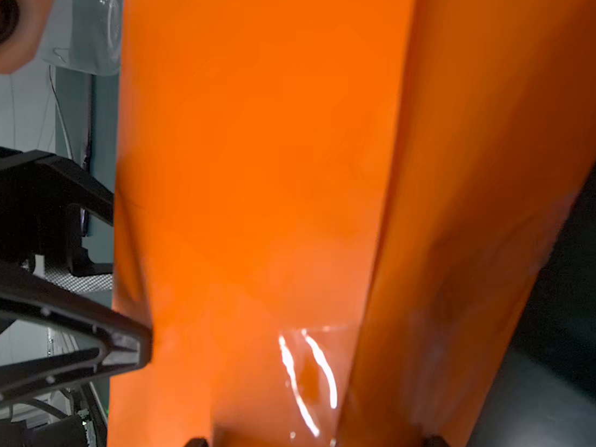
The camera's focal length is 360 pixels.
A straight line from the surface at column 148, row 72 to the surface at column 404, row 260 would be 9 centimeters long.
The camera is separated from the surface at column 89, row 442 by 44 centimeters.
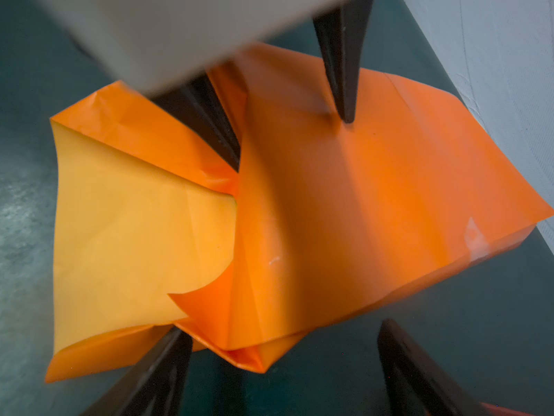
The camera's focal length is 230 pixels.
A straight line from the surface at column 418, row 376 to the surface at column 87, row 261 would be 15 centimeters long.
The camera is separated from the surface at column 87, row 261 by 12 centimeters.
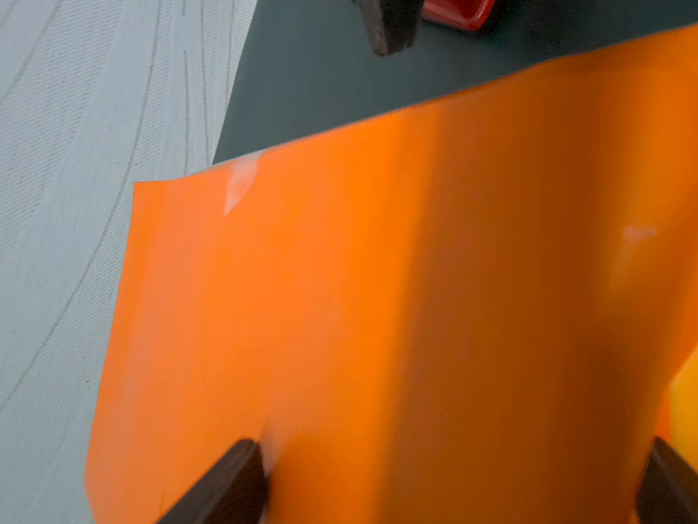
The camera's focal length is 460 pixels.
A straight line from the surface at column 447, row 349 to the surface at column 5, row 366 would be 43 centimeters long.
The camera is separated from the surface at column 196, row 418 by 14 centimeters.
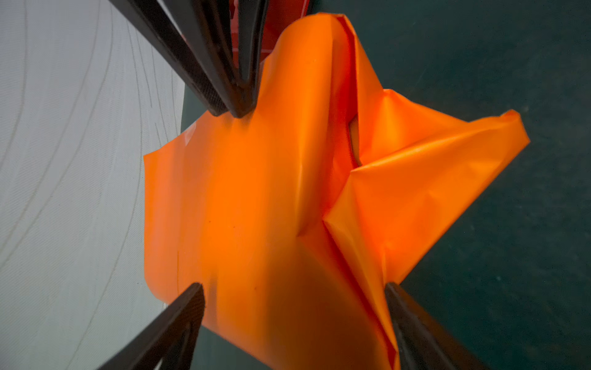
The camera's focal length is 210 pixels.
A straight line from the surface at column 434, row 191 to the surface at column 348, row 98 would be 6 centimeters long.
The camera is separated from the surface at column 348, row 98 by 9 centimeters.
